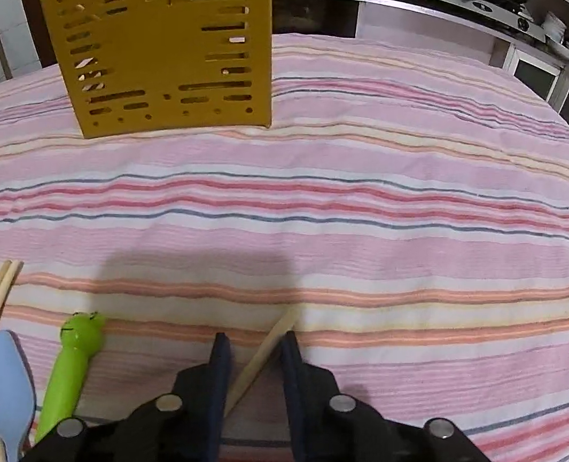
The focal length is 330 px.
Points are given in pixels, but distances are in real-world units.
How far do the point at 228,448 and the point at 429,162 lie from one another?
20.3 centimetres

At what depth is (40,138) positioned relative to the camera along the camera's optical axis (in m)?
0.219

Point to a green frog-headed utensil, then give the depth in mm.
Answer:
(70,370), 101 mm

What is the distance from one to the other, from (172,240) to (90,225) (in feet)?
0.173

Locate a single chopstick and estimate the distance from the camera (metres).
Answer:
(263, 359), 0.122 metres

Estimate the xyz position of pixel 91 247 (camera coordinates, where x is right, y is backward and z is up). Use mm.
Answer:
(-100, -150, -7)

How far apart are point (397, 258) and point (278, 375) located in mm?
80

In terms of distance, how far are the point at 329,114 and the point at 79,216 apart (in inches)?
7.31

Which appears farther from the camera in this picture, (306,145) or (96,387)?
(306,145)

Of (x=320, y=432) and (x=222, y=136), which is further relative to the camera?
(x=222, y=136)

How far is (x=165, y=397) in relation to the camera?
7.3cm

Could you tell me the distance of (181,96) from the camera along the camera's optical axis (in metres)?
0.206

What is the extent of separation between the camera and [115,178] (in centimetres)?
18.4

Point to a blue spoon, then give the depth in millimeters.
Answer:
[4,385], 93 millimeters

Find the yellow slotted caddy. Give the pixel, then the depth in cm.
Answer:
[166,43], 17.7 cm

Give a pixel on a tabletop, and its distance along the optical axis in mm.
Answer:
[359,236], 163 mm

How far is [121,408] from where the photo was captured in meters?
0.102

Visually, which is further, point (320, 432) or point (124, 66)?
point (124, 66)

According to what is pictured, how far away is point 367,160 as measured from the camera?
202 mm

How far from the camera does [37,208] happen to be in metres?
0.168

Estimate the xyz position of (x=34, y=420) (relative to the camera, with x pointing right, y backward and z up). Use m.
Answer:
(-0.104, -0.091, -0.078)

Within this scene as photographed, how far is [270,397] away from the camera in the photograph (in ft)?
0.366
